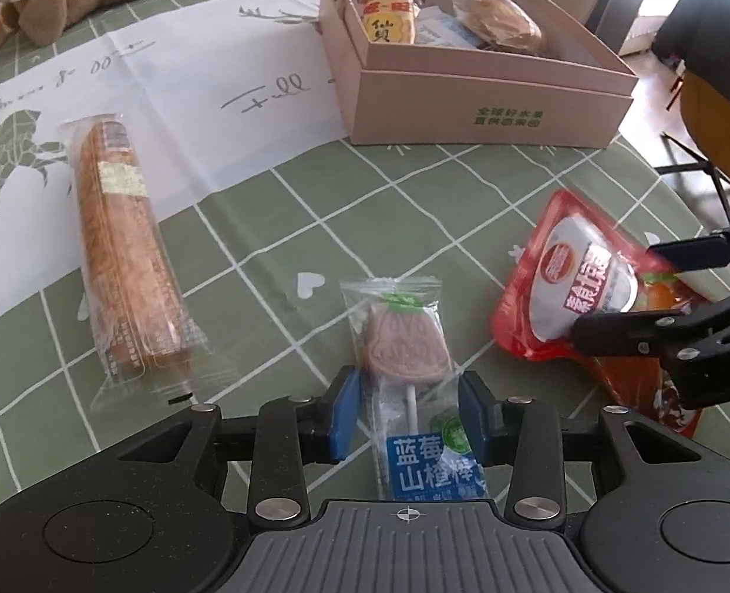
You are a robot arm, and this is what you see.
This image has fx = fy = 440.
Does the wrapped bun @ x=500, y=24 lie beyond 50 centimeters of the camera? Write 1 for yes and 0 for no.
0
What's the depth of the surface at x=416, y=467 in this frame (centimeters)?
Around 13.6 centimeters
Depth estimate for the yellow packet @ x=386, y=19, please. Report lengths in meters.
Around 0.272 meters
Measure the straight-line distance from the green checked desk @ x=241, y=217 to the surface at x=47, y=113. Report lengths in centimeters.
Around 21.6 centimeters
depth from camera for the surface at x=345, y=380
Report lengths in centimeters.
Around 12.8 centimeters
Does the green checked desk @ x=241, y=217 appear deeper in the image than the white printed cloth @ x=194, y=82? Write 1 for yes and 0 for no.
0
